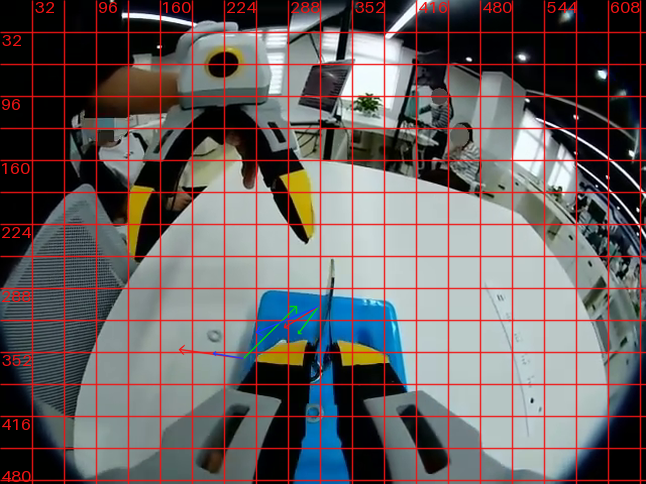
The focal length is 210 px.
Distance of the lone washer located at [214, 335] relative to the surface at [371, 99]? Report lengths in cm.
approx. 318.7 centimetres
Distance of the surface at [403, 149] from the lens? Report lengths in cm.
approx. 207.0 centimetres
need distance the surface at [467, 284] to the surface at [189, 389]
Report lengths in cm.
approx. 40.8 centimetres
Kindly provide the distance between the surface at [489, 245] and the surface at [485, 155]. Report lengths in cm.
approx. 195.9 centimetres
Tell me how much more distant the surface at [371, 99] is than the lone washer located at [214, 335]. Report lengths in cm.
approx. 223.0 centimetres
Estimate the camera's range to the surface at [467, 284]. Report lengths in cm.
approx. 29.8 centimetres
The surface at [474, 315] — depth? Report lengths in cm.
approx. 24.9 centimetres
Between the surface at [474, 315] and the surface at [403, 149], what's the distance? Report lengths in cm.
approx. 226.0 centimetres
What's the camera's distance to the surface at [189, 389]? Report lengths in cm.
approx. 13.7 centimetres
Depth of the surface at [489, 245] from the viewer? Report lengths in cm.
approx. 40.6 centimetres
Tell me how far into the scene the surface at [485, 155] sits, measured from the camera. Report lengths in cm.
approx. 158.7 centimetres
